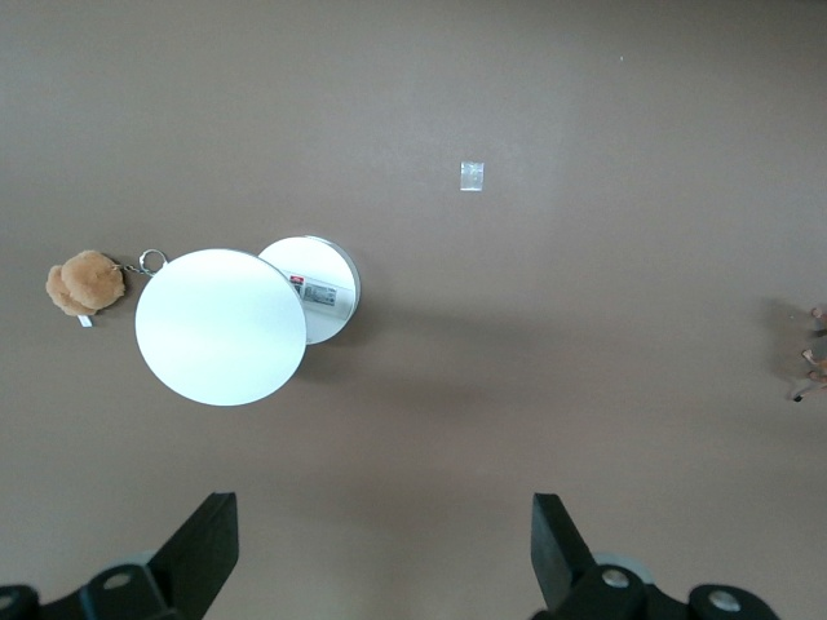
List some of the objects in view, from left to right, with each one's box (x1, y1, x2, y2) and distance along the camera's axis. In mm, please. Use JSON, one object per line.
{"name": "brown plush keychain", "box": [45, 251, 167, 327], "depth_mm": 525}
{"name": "clear plastic square", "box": [460, 161, 485, 191], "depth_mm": 544}

